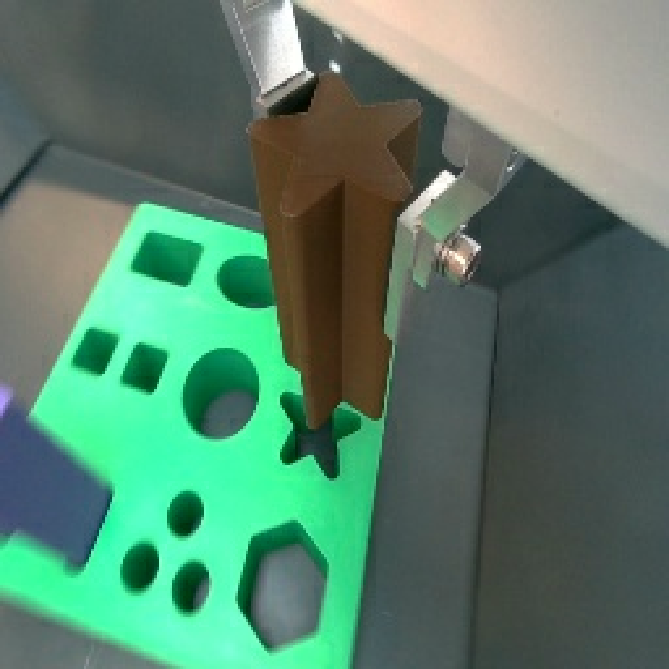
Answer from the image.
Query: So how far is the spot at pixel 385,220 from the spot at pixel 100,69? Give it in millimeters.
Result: 387 millimeters
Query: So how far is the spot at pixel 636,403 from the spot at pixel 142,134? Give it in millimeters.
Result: 449 millimeters
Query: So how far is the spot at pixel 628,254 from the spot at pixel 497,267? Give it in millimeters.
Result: 100 millimeters
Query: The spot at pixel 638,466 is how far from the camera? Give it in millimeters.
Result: 235 millimeters
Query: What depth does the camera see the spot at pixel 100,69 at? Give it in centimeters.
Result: 37.9 centimeters
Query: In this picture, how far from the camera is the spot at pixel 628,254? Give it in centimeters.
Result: 29.5 centimeters
